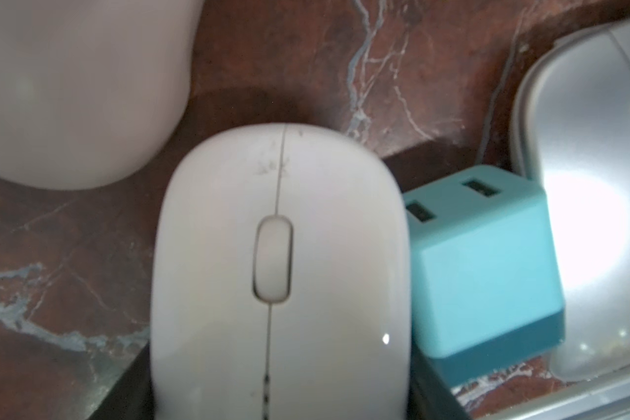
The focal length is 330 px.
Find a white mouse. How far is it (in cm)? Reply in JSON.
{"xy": [282, 324], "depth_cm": 6.7}
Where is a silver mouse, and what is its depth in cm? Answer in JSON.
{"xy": [624, 131], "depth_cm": 8.4}
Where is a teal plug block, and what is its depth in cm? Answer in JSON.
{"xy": [486, 275], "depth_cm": 8.3}
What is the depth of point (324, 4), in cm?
8.6
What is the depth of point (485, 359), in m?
0.09
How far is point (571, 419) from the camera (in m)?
0.14
